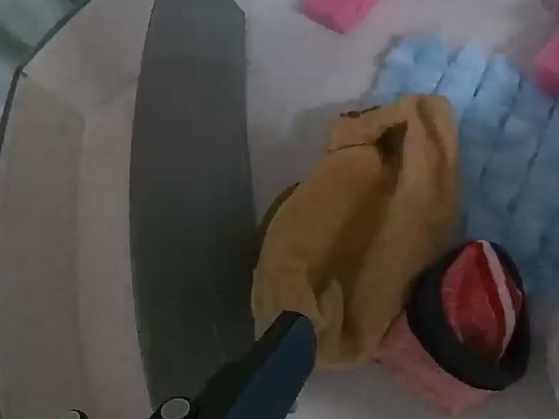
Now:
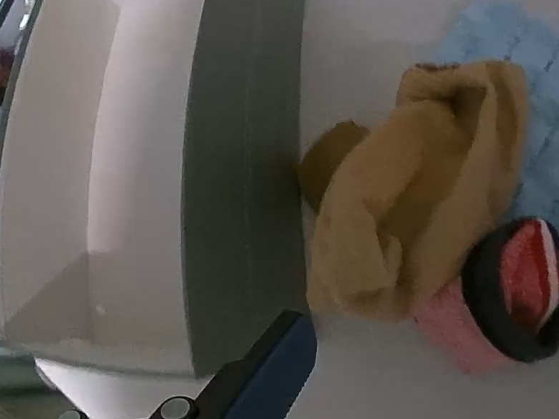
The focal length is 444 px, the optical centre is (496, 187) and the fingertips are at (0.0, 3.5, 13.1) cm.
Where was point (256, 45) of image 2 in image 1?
[199, 126]
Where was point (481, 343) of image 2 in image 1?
[442, 375]
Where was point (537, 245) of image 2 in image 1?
[482, 267]
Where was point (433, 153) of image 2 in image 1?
[366, 195]
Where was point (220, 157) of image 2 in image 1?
[178, 242]
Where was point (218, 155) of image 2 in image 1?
[176, 240]
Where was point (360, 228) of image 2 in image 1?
[293, 276]
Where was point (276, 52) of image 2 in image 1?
[221, 131]
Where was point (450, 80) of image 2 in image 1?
[373, 121]
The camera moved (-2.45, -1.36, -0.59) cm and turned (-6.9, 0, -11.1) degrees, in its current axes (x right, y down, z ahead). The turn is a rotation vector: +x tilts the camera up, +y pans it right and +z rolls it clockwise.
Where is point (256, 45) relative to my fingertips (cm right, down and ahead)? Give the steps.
Same point in image 1: (199, 126)
Lens distortion: too large to triangulate
Depth ≈ 18.3 cm
Right of the camera ≈ -11.5 cm
Down from the camera ≈ -6.8 cm
From the fingertips = (right, down, depth) - fingertips = (-11.5, -6.8, 18.3) - (0.0, 3.5, 13.1) = (-11.5, -10.3, 5.2) cm
Between the fingers? no
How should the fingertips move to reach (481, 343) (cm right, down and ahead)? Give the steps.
Same point in image 1: (442, 375)
Lens distortion: too large to triangulate
Depth ≈ 16.6 cm
Right of the camera ≈ -0.6 cm
Down from the camera ≈ 6.1 cm
From the fingertips = (right, down, depth) - fingertips = (-0.6, 6.1, 16.6) - (0.0, 3.5, 13.1) = (-0.6, 2.6, 3.5) cm
Between the fingers? no
